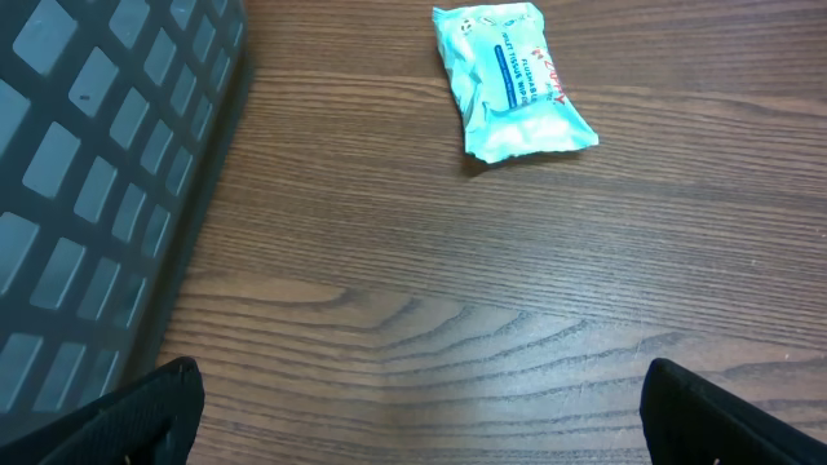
Aiming the tool tip at the teal packet without moving forward requires 63 mm right and 25 mm up.
Looking down the gripper's axis, the fingertips are behind the teal packet by 185 mm.
